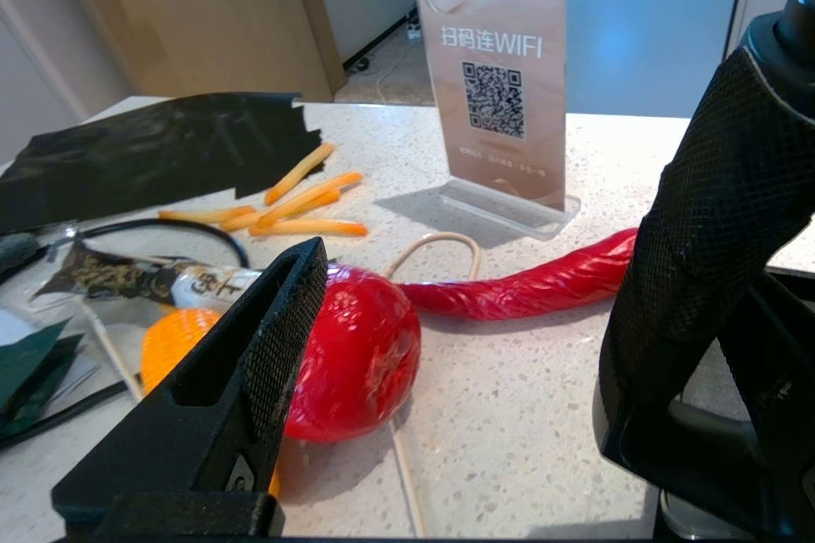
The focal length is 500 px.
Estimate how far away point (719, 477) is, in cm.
12.9
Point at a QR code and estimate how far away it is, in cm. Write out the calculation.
Pixel: (495, 97)
Opposite edges: (492, 66), (495, 131)
Span in pixels = sqrt((495 - 492)^2 + (131 - 66)^2) = 65 px
True span ≈ 4.1 cm
Distance = focal length * true span / span in pixels = 500 * 4.1 / 65 = 31.5 cm
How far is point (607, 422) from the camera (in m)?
0.13
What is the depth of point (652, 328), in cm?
10.0
